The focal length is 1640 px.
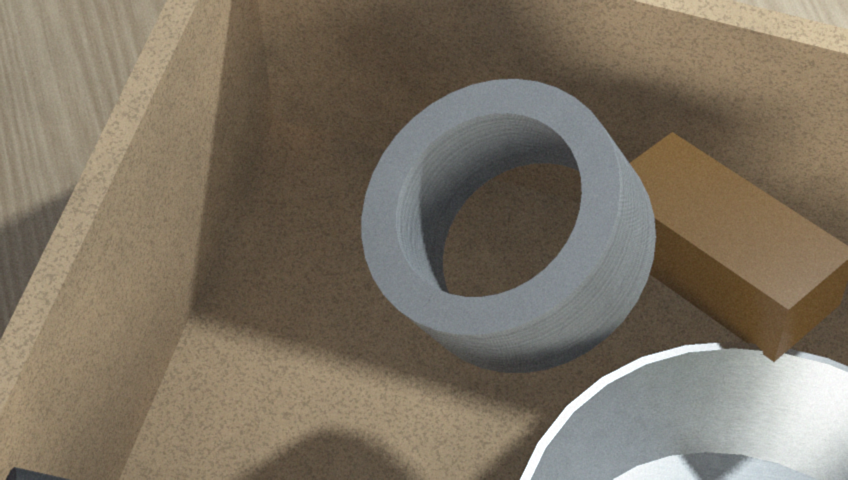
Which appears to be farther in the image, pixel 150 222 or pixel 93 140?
pixel 93 140

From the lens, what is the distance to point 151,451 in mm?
757

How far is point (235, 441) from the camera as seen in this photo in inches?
29.90

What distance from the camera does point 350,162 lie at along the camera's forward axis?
2.736 feet

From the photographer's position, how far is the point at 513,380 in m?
0.78

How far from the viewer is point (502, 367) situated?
2.115 feet

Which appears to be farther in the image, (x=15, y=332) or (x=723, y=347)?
(x=723, y=347)

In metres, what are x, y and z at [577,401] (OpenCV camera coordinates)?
(0.056, 0.059, 0.605)

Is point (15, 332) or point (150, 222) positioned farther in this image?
point (150, 222)

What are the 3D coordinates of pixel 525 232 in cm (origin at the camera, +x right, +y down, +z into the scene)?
(5.0, -0.4, 81.4)

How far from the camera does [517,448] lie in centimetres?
75.8

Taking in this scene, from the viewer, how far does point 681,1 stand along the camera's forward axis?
2.218 ft

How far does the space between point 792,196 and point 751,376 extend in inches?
5.53

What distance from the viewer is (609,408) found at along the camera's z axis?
0.62 metres

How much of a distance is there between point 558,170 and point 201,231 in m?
0.18

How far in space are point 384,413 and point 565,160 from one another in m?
0.17

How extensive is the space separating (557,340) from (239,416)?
0.20 m
